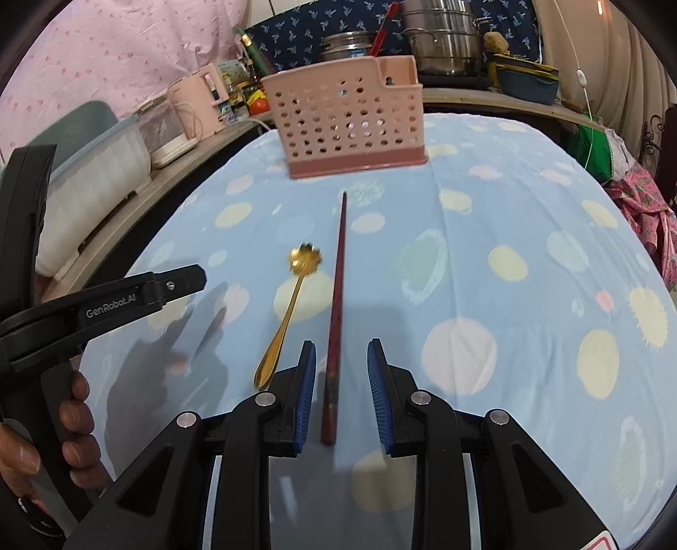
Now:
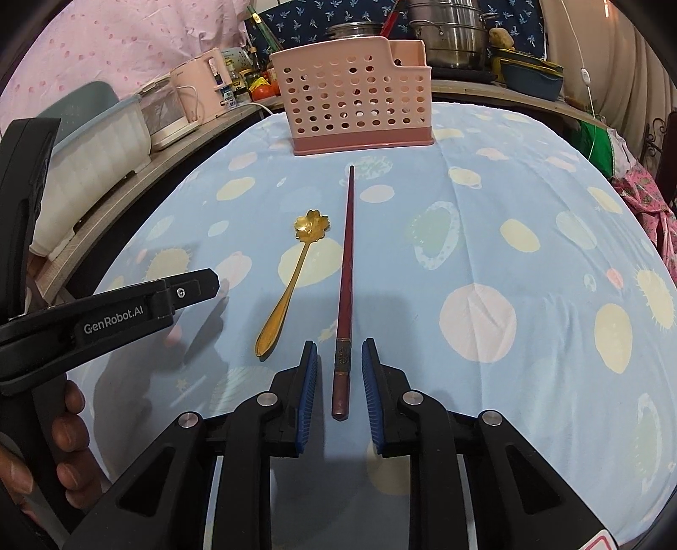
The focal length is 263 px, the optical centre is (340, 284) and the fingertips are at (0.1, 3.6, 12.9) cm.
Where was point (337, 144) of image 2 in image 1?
[331, 167]
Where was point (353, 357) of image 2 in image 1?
[340, 389]
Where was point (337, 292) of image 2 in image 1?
[327, 328]
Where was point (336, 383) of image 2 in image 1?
[325, 414]
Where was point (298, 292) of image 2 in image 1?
[292, 327]
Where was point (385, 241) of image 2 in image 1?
[374, 275]
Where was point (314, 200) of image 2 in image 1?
[307, 231]
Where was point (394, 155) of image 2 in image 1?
[386, 179]
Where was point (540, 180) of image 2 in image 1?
[532, 198]
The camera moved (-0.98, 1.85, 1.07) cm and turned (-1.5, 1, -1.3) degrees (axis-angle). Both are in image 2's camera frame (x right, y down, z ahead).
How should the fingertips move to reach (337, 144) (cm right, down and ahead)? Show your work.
Match in image 1: (331, 167)
Lens distortion: too large to triangulate
Estimated depth ≈ 29.5 cm
Right of the camera ≈ -0.3 cm
Down from the camera ≈ -17.4 cm
Offset = (right, down, depth) - fingertips = (-0.3, -17.4, 29.5) - (0.1, 3.6, 12.9) = (-0.4, -21.0, 16.6) cm
Between the fingers? no
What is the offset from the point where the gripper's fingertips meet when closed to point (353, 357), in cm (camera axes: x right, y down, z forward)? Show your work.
Match in image 1: (340, 389)
Lens distortion: too large to triangulate
Estimated depth ≈ 12.8 cm
Right of the camera = (x - centre x) × depth / focal length = (353 - 340) × 12.8 / 263 = 0.6 cm
Down from the camera = (y - centre y) × depth / focal length = (357 - 284) × 12.8 / 263 = 3.6 cm
Offset = (right, down, depth) - fingertips = (0.6, 3.6, 12.8) - (0.1, 3.6, 12.9) = (0.5, 0.0, -0.1) cm
Between the fingers? yes
